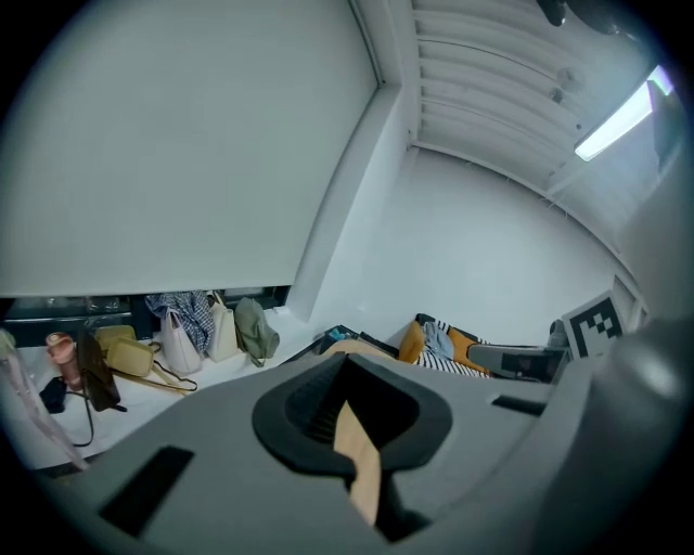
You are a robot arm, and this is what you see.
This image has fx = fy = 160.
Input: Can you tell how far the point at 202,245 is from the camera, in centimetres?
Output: 49.7 centimeters.
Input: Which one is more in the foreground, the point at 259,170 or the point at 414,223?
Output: The point at 259,170.
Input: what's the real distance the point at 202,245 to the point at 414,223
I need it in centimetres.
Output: 200.8 centimeters.
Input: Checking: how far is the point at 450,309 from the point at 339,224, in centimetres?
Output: 165.7 centimeters.
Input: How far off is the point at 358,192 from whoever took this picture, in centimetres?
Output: 104.6 centimeters.
